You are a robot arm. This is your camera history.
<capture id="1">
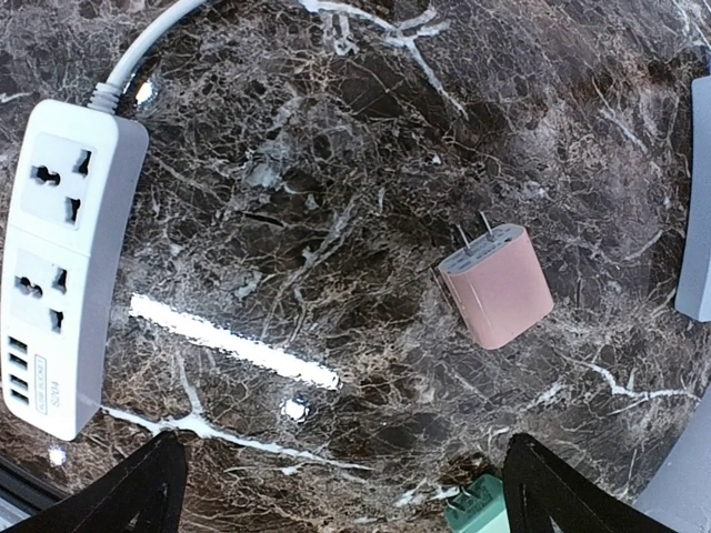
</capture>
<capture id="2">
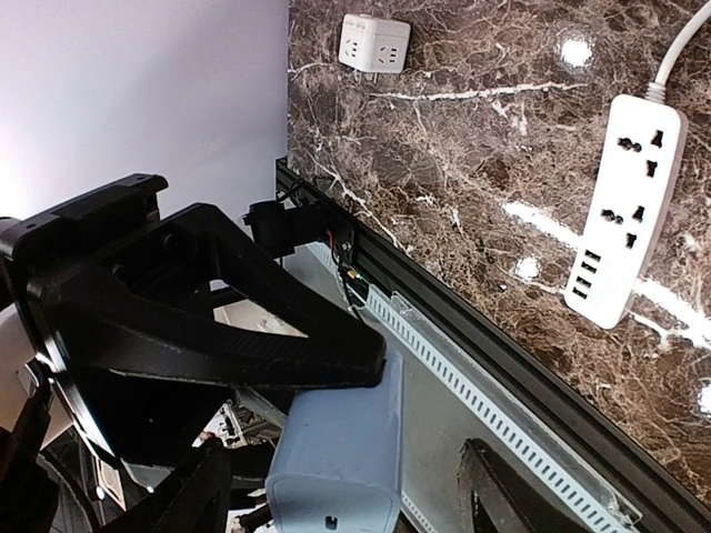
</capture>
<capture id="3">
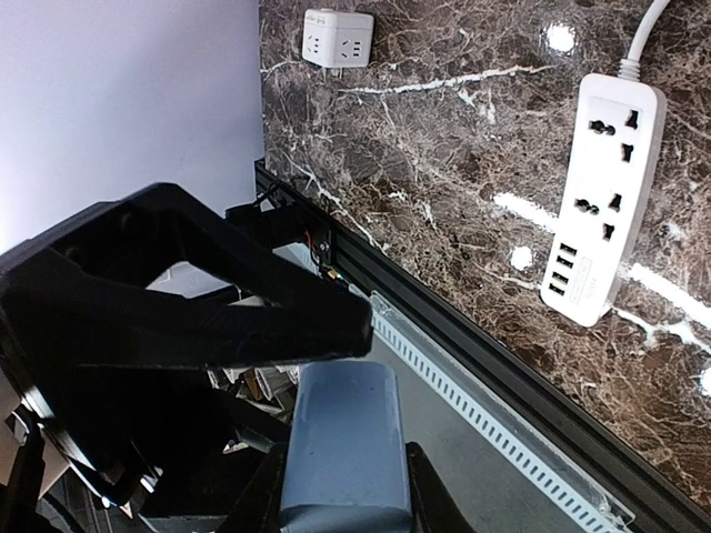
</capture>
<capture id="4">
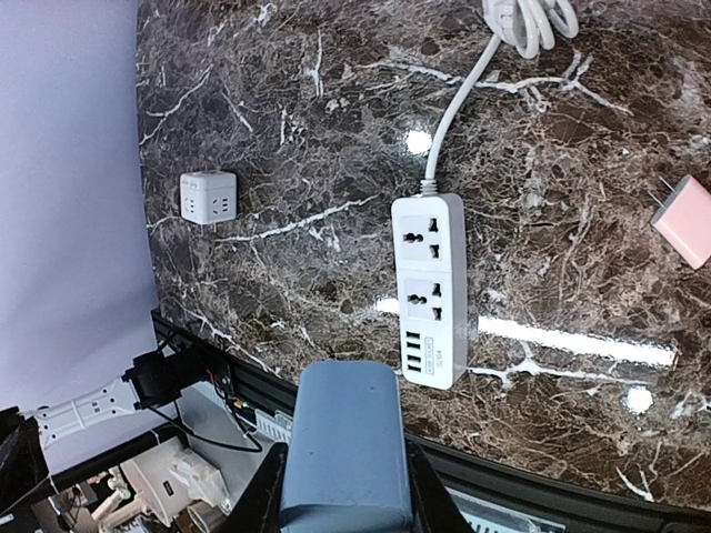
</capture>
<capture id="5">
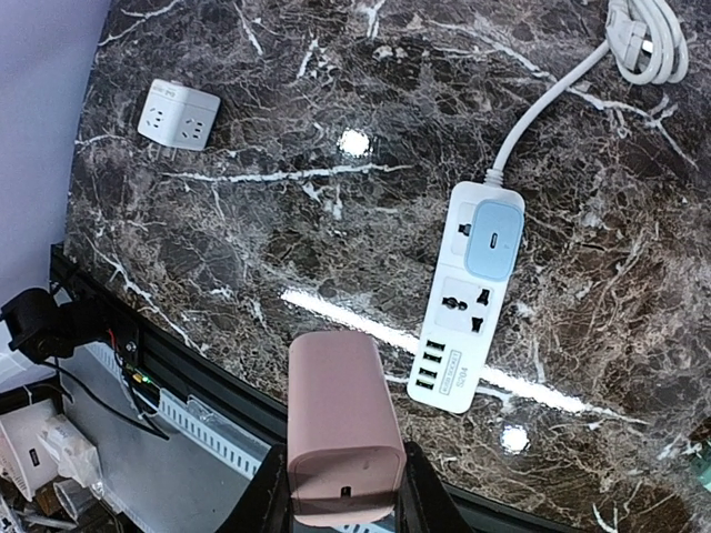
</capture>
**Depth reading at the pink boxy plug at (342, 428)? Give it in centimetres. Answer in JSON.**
{"answer_cm": 7.8}

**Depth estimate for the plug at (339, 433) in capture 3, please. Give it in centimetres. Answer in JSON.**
{"answer_cm": 7.8}

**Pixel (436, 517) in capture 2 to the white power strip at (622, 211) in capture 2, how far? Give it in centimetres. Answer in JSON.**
{"answer_cm": 59.8}

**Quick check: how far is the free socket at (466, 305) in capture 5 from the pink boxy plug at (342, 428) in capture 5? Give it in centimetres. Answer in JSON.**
{"answer_cm": 18.1}

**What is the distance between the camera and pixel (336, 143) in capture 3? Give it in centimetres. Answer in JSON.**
{"answer_cm": 47.3}

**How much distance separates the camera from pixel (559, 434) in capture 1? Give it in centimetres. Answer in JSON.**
{"answer_cm": 21.3}

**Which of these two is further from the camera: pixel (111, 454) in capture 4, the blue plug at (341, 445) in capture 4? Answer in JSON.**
{"answer": "pixel (111, 454) in capture 4"}

